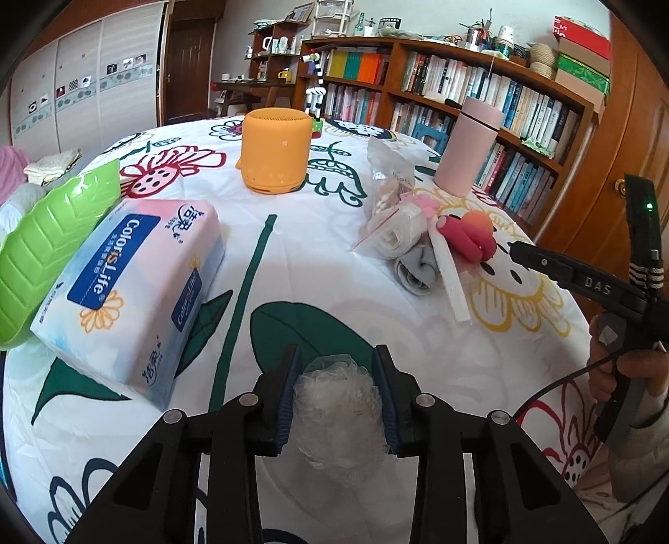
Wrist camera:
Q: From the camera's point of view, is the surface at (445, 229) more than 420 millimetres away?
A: No
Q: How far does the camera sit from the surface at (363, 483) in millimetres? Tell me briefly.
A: The depth is 101 millimetres.
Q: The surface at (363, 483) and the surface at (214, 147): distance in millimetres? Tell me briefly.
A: Around 431 millimetres, point to point.
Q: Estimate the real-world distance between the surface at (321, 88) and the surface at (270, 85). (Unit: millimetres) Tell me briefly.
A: Roughly 1393 millimetres.
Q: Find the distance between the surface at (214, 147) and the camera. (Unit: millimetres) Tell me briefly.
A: The surface at (214, 147) sits about 324 millimetres away.
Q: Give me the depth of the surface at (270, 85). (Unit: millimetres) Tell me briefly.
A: 1280 millimetres from the camera.
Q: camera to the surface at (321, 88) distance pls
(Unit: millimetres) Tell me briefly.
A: Roughly 349 millimetres from the viewpoint.
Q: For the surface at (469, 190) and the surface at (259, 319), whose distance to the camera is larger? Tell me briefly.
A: The surface at (469, 190), I'd say.
